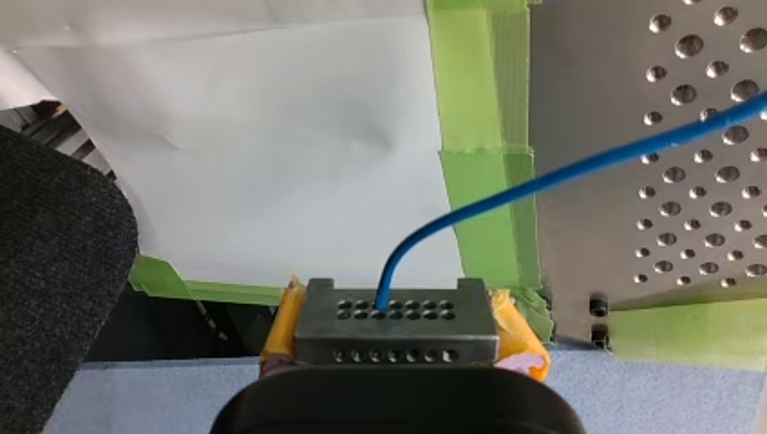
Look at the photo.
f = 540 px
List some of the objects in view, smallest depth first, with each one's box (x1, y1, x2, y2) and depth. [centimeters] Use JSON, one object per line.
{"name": "perforated metal plate", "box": [530, 0, 767, 340], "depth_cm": 21.4}
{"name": "green tape", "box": [427, 0, 554, 340], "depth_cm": 22.1}
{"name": "green tape", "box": [610, 298, 767, 371], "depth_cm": 28.8}
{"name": "white paper sheet", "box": [18, 16, 461, 288], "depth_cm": 31.3}
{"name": "white paper sheet", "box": [0, 47, 54, 110], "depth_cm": 35.2}
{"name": "black fabric chair", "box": [0, 127, 137, 434], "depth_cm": 36.1}
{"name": "green tape", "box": [128, 255, 282, 306], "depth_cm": 45.0}

